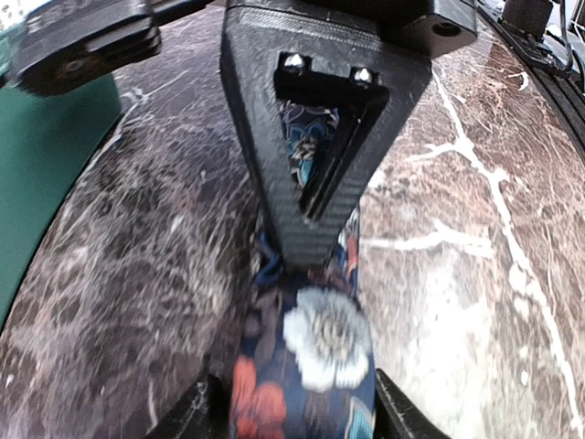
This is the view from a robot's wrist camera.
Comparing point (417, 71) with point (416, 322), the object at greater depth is point (416, 322).
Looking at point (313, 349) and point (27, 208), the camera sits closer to point (313, 349).
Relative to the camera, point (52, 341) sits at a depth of ten centimetres.
